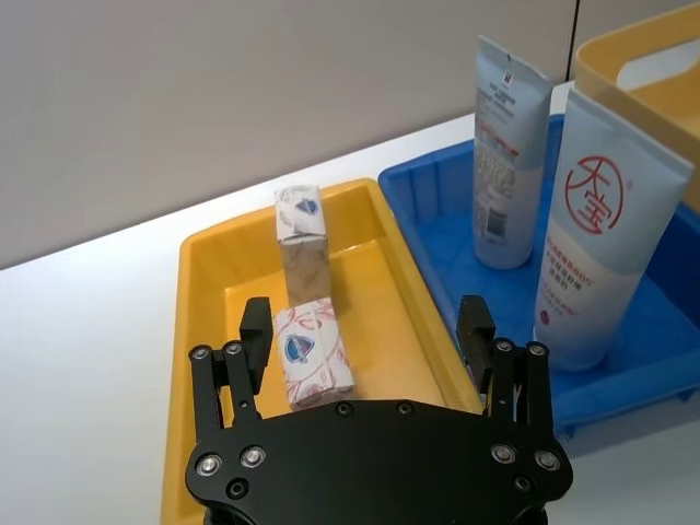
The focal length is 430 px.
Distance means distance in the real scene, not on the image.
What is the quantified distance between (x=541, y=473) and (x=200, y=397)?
9.7cm

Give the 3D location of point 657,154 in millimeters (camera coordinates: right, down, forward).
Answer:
(122, -43, 168)

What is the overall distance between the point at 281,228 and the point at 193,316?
11.9 cm

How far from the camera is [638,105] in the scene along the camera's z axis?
305 millimetres

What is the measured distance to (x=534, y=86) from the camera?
0.229 meters

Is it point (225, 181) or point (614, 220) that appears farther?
point (225, 181)

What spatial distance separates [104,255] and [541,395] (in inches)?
17.81

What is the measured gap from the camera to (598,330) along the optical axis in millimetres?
260

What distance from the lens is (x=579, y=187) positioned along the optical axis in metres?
0.208

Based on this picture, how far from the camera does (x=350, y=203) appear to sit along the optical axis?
15.14 inches

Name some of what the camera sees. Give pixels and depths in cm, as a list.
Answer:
- small yellow bin [207,245]: 37.9 cm

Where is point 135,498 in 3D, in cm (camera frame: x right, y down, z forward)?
(-15.1, 16.6, 30.0)

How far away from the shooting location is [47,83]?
0.350 m

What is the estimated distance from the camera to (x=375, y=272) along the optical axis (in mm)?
391

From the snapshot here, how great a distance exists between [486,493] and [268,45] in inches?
15.36

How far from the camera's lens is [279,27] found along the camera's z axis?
373 millimetres

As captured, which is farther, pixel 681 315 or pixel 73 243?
pixel 73 243

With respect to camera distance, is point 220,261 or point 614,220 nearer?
point 614,220
